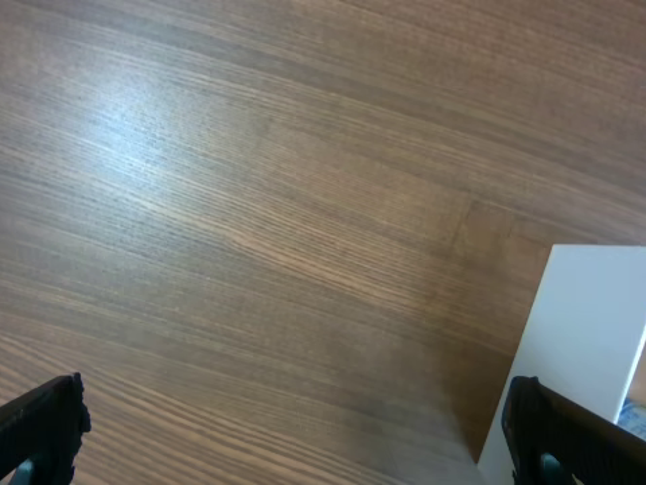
The z-distance from the camera to the surface at x=569, y=28 is 0.350 m.
Looking through the camera, the surface at x=191, y=387 is about 0.322 m away.
The camera is separated from the surface at x=381, y=267 by 0.336 m.
The z-distance from the camera to the surface at x=4, y=228 is 0.308 m.
